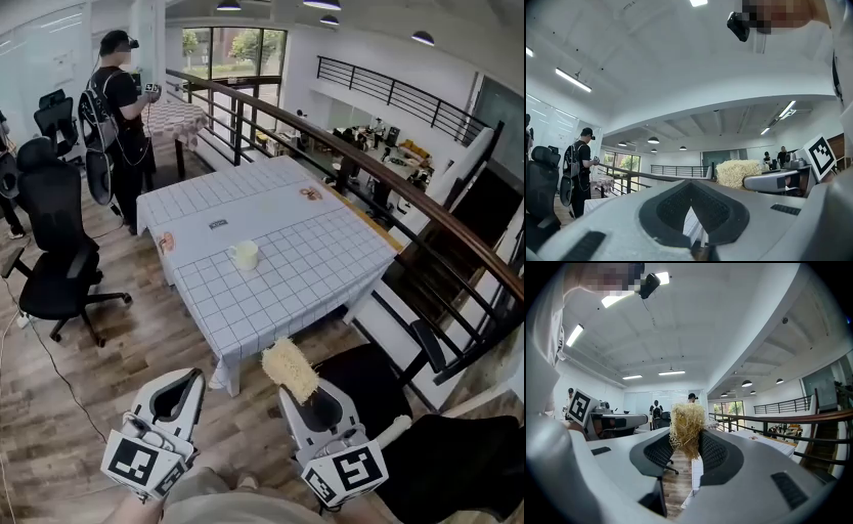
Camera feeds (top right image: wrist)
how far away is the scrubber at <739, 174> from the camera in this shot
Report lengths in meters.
0.153 meters
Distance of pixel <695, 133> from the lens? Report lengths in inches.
279.3 inches
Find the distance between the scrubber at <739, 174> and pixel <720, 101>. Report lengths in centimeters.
142.8 centimeters
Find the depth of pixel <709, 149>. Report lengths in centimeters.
688.6 centimeters
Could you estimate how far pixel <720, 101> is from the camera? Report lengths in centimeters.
140.5 centimeters
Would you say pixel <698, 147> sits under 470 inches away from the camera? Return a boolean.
true
